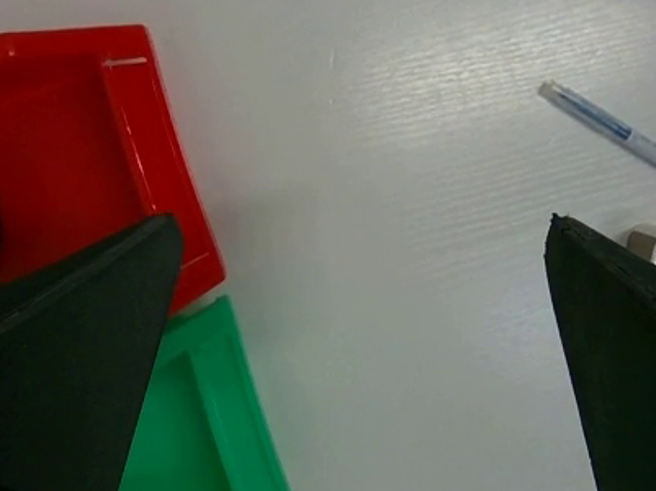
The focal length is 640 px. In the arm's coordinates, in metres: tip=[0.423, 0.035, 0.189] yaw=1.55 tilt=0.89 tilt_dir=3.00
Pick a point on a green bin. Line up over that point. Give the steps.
Green bin: pixel (203, 481)
Going straight down, the gripper lands at: (318, 192)
Error right in the picture ≈ -0.057 m
Error up in the picture ≈ -0.143 m
Picture right, in the arm's axes = (cos(yaw), sin(yaw)) = (cos(1.55), sin(1.55)) = (0.021, 1.000)
Picture up, in the arm's axes = (-sin(yaw), cos(yaw)) = (-1.000, 0.021)
Move = error right * picture right + error up * picture up = -0.057 * (0.021, 1.000) + (-0.143) * (-1.000, 0.021) = (0.142, -0.060) m
Goal = tip + move = (0.423, 0.035) + (0.142, -0.060) = (0.565, -0.025) m
Distance to move = sqrt(0.142^2 + (-0.060)^2) = 0.154 m
Lined up before moving (within 0.02 m)? 0.154 >= 0.02, so no
